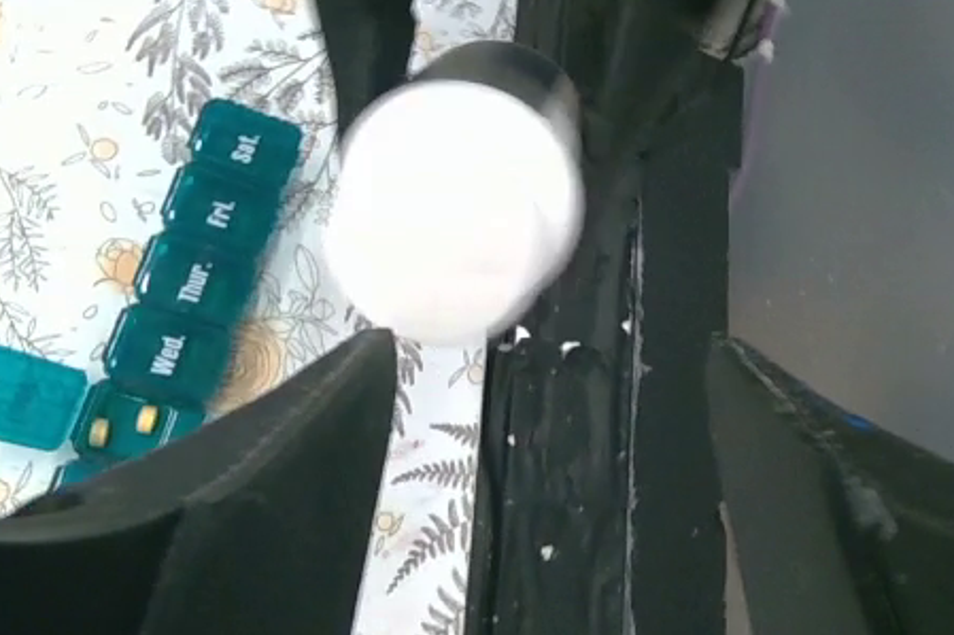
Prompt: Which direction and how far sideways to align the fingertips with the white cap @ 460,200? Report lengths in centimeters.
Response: 1.6 centimeters to the left

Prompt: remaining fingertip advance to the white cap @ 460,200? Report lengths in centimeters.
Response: approximately 1.8 centimeters

